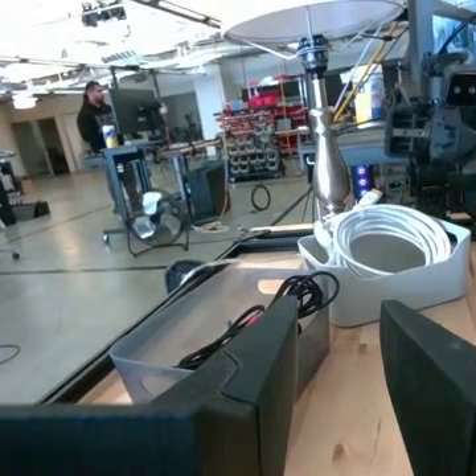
Query: What's the sideways correction so the jaws line up with the white basket at (433, 286)?
Result: right by 0.117 meters
Query: Would the gripper still be short of the white basket at (433, 286) after advancing 0.2 meters in the direction it points?
Result: yep
